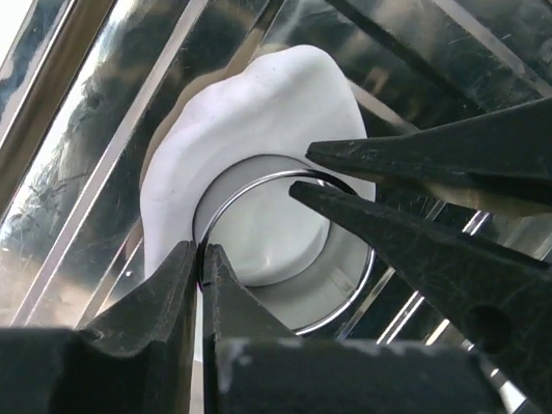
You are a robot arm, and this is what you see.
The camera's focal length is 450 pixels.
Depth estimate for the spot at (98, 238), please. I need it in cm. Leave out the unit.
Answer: 16.5
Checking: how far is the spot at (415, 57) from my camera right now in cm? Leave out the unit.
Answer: 17.8
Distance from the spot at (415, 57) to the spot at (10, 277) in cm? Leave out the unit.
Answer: 17.6
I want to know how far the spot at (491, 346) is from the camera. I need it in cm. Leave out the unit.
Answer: 8.2
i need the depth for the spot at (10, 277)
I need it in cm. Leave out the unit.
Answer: 16.0
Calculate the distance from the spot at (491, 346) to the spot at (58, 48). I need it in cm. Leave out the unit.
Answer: 14.3
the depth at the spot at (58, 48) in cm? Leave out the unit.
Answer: 13.8
